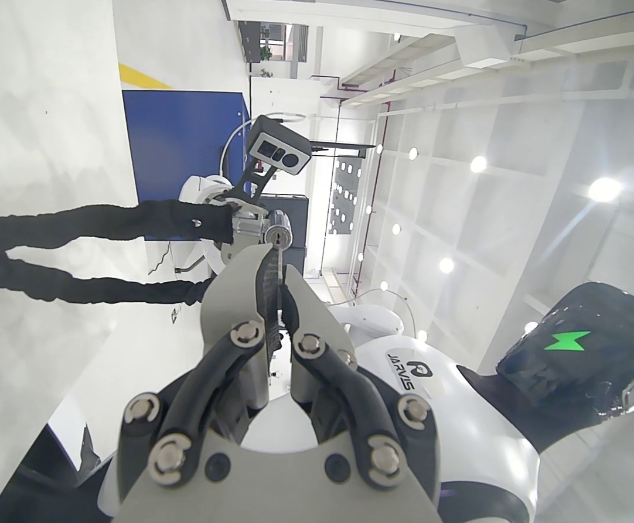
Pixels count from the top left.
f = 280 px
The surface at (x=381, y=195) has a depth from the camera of 7047 mm.
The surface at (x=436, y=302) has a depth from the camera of 5387 mm.
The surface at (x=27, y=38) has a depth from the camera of 244 mm.
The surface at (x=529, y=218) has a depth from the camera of 4033 mm.
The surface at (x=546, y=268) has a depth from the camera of 4069 mm.
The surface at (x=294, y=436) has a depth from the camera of 379 mm.
